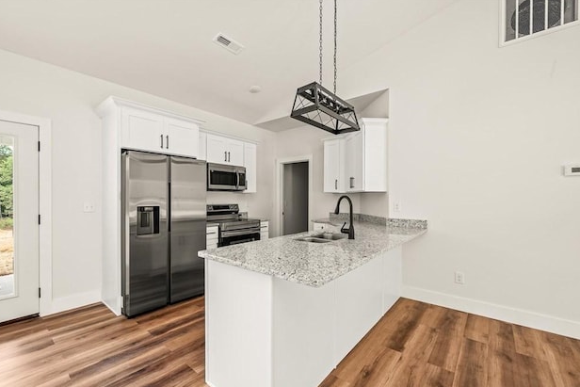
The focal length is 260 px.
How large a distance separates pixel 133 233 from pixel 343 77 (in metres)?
3.58

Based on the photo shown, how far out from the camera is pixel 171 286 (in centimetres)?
310

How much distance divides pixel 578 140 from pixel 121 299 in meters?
4.82

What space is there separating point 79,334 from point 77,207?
1409mm

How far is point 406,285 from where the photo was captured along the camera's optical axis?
3447 millimetres

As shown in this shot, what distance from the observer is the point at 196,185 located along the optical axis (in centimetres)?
336

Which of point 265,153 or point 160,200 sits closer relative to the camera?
point 160,200

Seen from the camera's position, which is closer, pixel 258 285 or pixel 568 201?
pixel 258 285

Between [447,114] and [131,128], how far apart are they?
3.67 m

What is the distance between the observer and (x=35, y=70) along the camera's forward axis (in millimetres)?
2759

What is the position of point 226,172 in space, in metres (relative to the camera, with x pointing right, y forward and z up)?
(-1.05, 4.31, 0.34)

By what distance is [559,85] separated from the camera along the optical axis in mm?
2554

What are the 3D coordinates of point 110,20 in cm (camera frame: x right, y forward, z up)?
(-171, 248, 165)

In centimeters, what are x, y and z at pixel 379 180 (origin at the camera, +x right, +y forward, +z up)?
(124, 360, 18)

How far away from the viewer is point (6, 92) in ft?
8.52

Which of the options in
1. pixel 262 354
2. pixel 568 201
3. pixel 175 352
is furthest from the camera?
pixel 568 201

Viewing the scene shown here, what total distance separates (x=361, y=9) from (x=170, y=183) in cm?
298

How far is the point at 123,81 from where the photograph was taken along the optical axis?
328 centimetres

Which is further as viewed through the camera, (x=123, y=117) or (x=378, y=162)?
(x=378, y=162)

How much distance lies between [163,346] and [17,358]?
3.57 ft

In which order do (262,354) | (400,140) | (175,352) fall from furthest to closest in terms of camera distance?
(400,140) > (175,352) > (262,354)

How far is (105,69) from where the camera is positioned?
304 cm

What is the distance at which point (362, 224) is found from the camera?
147 inches
